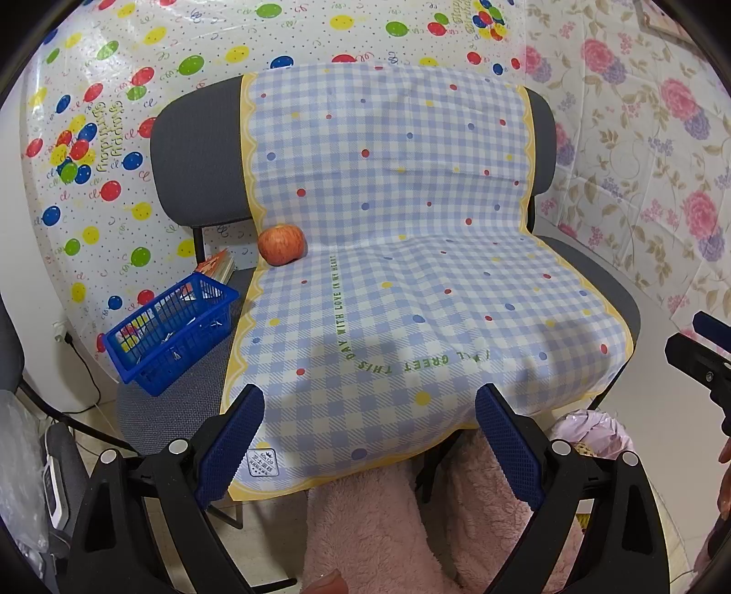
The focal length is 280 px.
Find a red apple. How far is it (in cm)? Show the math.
Position in the image: (281, 243)
Endpoints: (259, 252), (305, 237)
Apparent size = sqrt((305 - 259)**2 + (252 - 237)**2) = 48 px
Real size ~ 8.1 cm
Distance = focal length * real size / apparent size = 280 * 8.1 / 48 = 47.2 cm
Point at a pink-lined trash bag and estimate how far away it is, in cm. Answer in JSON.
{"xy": [594, 432], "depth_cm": 38.9}
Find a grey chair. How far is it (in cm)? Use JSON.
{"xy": [196, 156], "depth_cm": 36.3}
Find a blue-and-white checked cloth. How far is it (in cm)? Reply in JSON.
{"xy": [411, 274], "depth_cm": 41.1}
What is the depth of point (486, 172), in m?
0.478
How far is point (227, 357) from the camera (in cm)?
30.1
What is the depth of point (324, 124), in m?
0.385
